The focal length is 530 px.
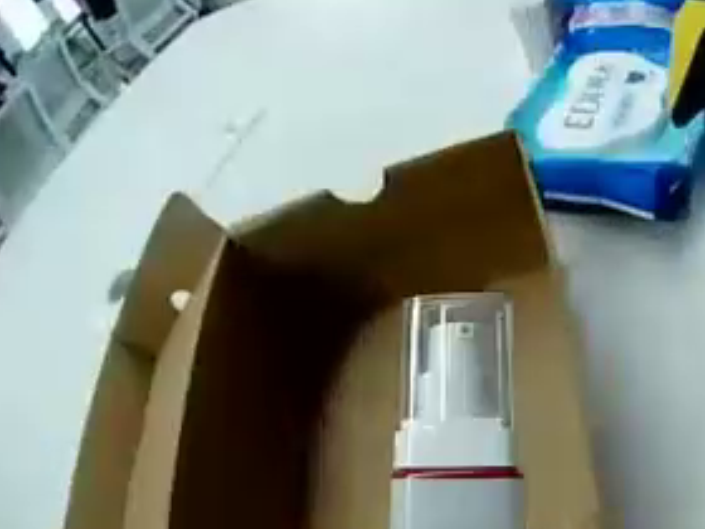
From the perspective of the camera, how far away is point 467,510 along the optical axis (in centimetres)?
9.7

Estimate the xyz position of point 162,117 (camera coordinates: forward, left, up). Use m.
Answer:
(0.749, 0.293, 0.221)

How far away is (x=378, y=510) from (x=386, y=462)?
0.080ft

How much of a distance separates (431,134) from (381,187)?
0.175 metres

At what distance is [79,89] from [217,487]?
2.770 metres

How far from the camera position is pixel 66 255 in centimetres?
61.8

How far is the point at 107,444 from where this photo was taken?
32.0 cm

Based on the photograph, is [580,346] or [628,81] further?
[628,81]

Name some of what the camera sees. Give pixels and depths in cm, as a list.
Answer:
- open brown cardboard box (217,437): 22.9 cm
- blue wipes pack (620,99): 27.7 cm

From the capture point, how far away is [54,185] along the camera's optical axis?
87.3 centimetres

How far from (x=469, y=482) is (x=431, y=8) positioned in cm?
57.4

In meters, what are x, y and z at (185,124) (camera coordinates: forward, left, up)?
(0.671, 0.228, 0.185)

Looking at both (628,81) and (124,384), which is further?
(124,384)

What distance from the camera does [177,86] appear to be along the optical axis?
820 millimetres

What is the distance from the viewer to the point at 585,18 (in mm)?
340

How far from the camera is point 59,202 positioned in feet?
2.567

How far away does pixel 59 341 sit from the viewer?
0.494 m

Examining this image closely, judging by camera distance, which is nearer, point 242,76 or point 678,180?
point 678,180
